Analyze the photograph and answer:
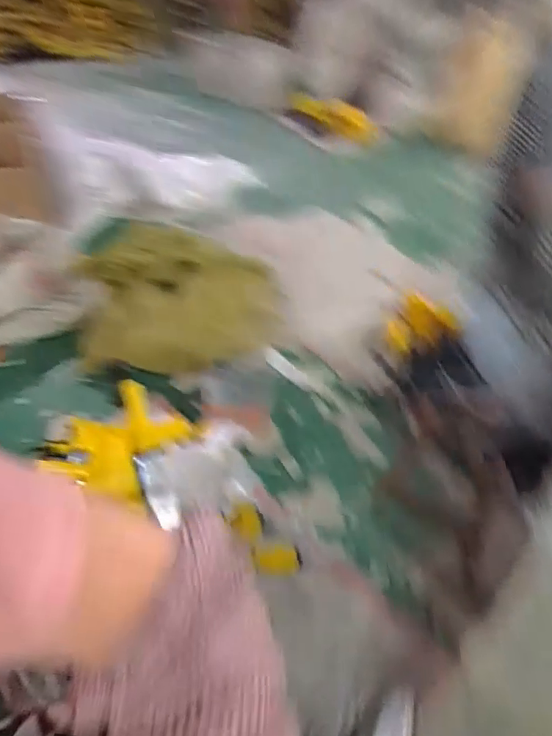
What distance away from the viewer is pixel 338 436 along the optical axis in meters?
1.650

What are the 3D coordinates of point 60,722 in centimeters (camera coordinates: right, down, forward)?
(-23.7, 38.9, 59.2)

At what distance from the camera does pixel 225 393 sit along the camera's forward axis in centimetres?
168.6

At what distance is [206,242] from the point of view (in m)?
1.938

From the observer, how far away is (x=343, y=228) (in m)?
2.422

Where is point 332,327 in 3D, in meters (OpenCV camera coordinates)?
(0.220, -0.155, 2.087)

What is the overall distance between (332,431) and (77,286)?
98.4 cm

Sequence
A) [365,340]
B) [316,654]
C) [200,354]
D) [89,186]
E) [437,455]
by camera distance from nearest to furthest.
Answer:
[316,654] < [437,455] < [200,354] < [365,340] < [89,186]

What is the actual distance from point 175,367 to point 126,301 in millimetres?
282

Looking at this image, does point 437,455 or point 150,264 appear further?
point 150,264

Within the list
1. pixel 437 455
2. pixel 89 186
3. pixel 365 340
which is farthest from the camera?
pixel 89 186

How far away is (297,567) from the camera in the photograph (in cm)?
117.5

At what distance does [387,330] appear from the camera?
1911 millimetres

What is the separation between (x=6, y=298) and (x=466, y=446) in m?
1.556

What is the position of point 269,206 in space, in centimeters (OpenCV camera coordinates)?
(-3.3, -85.8, 286.9)

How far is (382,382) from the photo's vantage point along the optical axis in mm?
1854

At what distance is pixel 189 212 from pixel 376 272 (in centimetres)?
104.0

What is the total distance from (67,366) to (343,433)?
88.7cm

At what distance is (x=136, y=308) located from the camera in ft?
5.882

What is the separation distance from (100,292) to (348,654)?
132.3cm

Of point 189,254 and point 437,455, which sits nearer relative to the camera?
point 437,455

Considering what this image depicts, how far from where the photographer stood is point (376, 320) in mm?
1986

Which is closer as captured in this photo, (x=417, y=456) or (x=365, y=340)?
(x=417, y=456)
